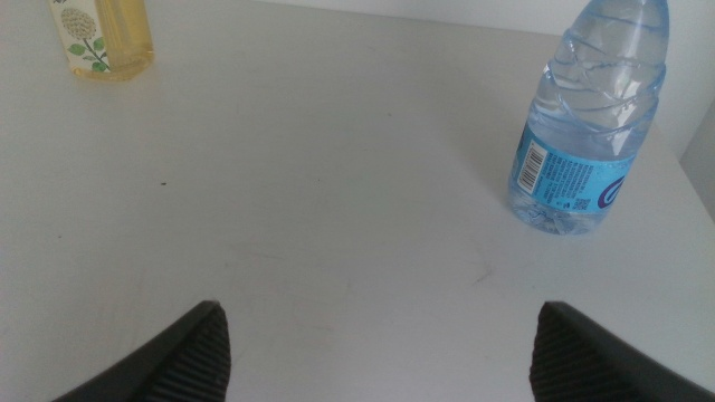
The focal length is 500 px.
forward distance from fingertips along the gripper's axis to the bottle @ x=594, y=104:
16 centimeters
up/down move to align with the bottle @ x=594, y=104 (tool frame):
3 centimeters up
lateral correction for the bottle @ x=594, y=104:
right
